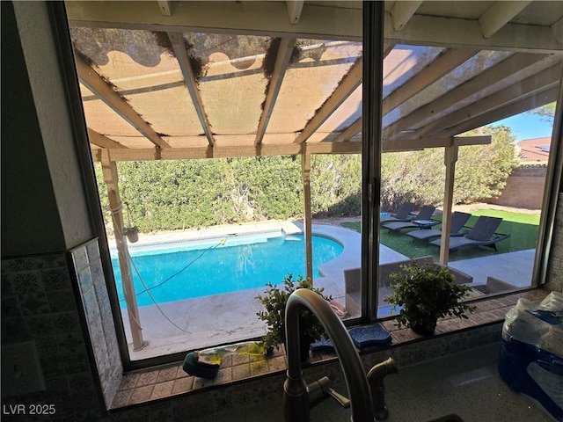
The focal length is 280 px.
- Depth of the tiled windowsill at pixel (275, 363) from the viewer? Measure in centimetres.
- Around 83.2 cm.
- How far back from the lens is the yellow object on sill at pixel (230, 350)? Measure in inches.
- The yellow object on sill at pixel (230, 350) sits about 34.6 in away.
